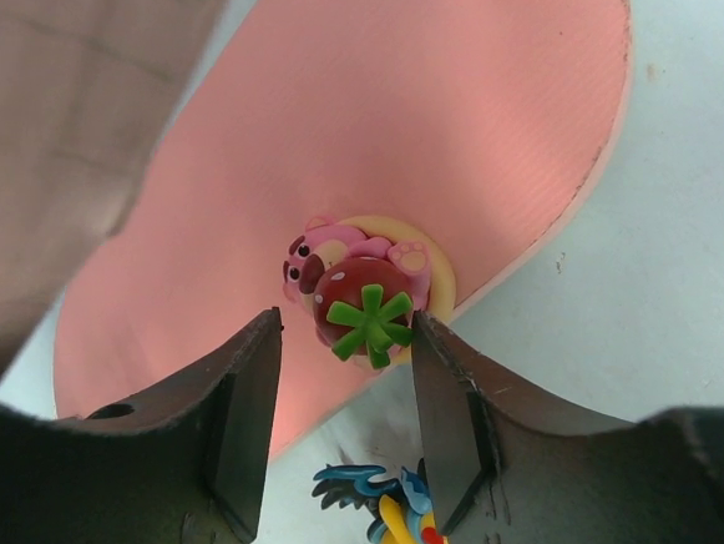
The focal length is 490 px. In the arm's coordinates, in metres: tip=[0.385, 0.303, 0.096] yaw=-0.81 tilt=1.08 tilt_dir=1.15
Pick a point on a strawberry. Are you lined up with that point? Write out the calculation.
Strawberry: at (362, 293)
Going straight down, the gripper lands at: (345, 324)
Gap right in the image ~ 0.005 m
Gap up in the image ~ 0.009 m
Image right, in the arm's axes = (cos(yaw), sin(yaw)) = (cos(-0.81), sin(-0.81)) = (0.689, -0.724)
Image up, in the arm's axes = (-sin(yaw), cos(yaw)) = (0.724, 0.689)
Move = gap right * image right + gap up * image up = 0.005 * (0.689, -0.724) + 0.009 * (0.724, 0.689) = (0.010, 0.003) m
New position = tip + move = (0.385, 0.303) + (0.010, 0.003) = (0.395, 0.306) m
Length of the move = sqrt(0.010**2 + 0.003**2) = 0.010 m
Lined up (within 0.02 m)? 0.010 < 0.02, so yes
